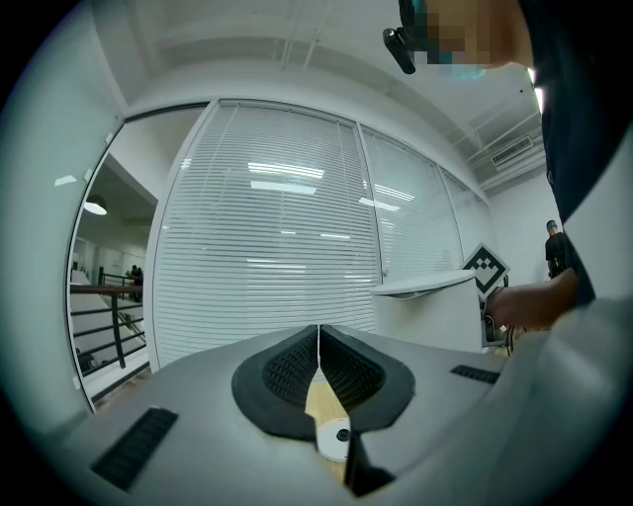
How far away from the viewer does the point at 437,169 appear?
1408mm

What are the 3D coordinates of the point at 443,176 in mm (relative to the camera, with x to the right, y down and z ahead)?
(1575, -960, 1420)

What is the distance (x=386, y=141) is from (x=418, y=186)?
20.86 inches

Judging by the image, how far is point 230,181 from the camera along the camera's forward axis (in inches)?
26.03

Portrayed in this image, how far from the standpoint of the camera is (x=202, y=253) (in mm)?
559

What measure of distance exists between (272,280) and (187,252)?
1.338 ft

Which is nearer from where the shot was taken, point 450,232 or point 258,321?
point 258,321

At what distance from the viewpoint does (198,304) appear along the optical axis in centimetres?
51.2

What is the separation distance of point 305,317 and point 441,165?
236.2 centimetres

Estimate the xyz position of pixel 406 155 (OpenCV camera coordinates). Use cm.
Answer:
(90.0, -98.5, 122.0)

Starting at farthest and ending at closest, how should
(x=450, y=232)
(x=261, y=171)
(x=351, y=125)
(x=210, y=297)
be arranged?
(x=450, y=232)
(x=351, y=125)
(x=261, y=171)
(x=210, y=297)

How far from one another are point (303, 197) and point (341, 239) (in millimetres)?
309

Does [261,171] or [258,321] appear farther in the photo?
[261,171]

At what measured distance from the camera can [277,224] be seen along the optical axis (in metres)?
0.70

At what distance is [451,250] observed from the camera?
1141 mm

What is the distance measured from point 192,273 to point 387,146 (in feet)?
5.60

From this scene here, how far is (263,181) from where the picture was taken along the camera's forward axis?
718mm

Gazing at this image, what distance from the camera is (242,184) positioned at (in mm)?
679

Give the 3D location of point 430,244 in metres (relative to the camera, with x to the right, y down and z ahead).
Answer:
(0.907, -0.065, 1.033)

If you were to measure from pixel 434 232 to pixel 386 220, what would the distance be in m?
0.58

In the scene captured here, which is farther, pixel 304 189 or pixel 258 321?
pixel 304 189

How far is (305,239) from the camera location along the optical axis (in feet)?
2.38

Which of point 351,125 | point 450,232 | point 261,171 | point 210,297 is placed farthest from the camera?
point 450,232
